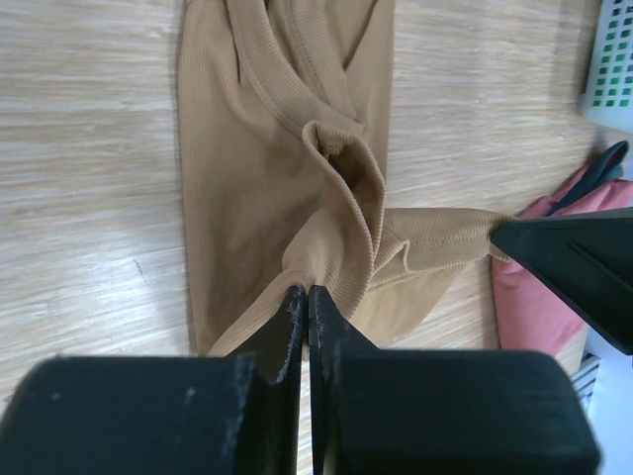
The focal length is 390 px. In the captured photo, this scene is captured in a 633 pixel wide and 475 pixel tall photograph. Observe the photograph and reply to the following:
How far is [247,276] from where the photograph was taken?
254mm

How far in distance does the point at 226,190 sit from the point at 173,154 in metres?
0.036

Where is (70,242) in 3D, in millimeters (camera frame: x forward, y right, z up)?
(207, -133, -2)

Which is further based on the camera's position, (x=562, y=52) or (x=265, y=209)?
(x=562, y=52)

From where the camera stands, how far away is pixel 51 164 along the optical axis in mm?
193

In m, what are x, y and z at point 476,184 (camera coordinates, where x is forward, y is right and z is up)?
(0.369, 0.151, 0.052)

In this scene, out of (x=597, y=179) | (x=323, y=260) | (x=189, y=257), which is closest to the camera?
(x=323, y=260)

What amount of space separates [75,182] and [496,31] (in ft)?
1.116

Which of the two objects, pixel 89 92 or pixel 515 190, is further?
pixel 515 190

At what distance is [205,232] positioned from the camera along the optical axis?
0.238 metres

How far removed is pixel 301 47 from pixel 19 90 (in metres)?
0.142

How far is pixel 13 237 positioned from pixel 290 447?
199mm

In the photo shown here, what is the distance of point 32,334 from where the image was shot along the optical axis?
0.686 feet

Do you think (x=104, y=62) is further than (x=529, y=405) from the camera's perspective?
Yes

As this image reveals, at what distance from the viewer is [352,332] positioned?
0.308 ft

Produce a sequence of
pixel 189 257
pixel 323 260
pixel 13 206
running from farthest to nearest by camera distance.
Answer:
1. pixel 189 257
2. pixel 13 206
3. pixel 323 260

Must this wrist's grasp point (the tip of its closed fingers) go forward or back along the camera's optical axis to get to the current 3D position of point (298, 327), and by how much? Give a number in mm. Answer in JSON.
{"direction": "back", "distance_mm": 51}

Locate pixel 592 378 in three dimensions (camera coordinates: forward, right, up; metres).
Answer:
(0.676, 0.485, -0.245)

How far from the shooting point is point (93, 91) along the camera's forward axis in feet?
0.638

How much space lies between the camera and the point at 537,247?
198 mm

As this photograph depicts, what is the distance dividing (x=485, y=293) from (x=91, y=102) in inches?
15.79

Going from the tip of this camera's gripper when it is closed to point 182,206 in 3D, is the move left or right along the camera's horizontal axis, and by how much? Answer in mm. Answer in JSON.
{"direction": "left", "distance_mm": 78}

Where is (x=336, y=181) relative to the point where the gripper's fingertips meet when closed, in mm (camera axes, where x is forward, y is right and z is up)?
(29, 12, 45)

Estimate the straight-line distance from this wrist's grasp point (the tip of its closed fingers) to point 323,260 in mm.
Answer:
13

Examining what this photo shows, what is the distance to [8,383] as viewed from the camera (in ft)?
0.688

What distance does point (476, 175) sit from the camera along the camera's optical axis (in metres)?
0.365

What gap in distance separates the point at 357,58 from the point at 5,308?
25.0 cm
